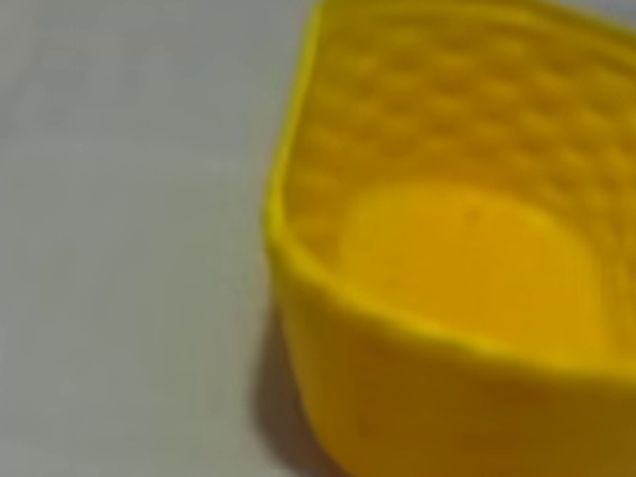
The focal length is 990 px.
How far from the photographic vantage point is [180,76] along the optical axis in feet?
1.683

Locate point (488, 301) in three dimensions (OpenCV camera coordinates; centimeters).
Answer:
(7.4, 2.7, 42.4)

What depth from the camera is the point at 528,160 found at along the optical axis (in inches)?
18.17

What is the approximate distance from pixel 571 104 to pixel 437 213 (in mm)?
82

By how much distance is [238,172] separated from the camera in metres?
0.462

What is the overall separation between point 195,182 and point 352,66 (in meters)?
0.092

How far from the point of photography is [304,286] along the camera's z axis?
0.276 metres

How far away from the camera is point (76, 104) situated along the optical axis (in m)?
0.483

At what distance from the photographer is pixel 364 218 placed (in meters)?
0.446

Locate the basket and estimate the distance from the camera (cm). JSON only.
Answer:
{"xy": [528, 253], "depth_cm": 45.1}

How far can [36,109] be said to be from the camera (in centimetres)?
47.6

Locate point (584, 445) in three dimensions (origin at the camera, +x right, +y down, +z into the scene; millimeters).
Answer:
(81, 62, 284)

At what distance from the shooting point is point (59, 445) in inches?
13.14

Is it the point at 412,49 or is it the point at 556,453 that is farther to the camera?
the point at 412,49

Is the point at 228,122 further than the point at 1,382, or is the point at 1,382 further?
the point at 228,122

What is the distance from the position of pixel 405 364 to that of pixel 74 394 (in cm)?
14.0

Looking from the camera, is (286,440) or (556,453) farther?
(286,440)

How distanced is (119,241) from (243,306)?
6.3 cm
